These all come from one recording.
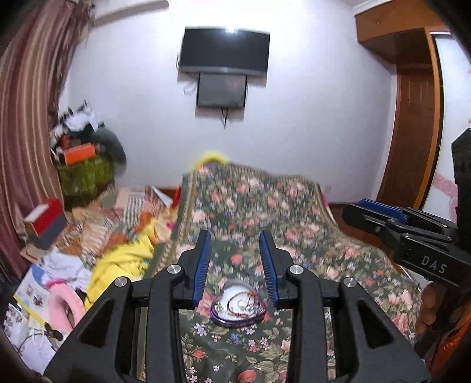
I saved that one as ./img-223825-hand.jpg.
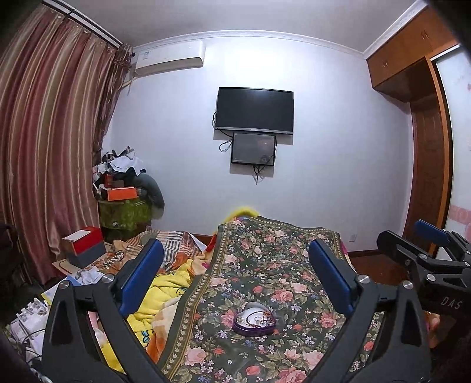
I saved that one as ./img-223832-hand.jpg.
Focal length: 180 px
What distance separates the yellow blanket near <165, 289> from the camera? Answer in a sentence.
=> The range from the camera to the yellow blanket near <165, 289> is 48.7cm.
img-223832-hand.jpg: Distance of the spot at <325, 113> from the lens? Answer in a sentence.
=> The camera is separated from the spot at <325, 113> by 151.3cm.
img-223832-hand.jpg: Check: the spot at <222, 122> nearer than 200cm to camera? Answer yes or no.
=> yes
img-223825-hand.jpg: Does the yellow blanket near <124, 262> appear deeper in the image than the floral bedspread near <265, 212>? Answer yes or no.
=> no
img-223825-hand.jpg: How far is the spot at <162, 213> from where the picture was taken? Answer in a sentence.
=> The depth at the spot at <162, 213> is 69.6cm.
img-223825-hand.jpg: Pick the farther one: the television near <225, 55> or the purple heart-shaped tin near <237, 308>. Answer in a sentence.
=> When the television near <225, 55> and the purple heart-shaped tin near <237, 308> are compared by camera distance, the farther is the television.
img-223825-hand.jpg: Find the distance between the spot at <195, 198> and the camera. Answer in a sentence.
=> The depth at the spot at <195, 198> is 68.1cm.
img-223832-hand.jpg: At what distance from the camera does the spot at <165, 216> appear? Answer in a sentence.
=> The distance between the lens and the spot at <165, 216> is 175.9cm.
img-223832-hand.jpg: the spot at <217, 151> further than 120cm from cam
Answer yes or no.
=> yes
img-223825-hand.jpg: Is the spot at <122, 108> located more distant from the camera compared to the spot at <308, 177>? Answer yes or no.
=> no
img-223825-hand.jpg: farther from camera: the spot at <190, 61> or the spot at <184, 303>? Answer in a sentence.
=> Between the spot at <184, 303> and the spot at <190, 61>, the one that lies farther from the camera is the spot at <190, 61>.
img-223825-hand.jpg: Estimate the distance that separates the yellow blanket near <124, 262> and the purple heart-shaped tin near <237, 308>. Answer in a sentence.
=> Measured point to point, the yellow blanket near <124, 262> and the purple heart-shaped tin near <237, 308> are 31.9cm apart.
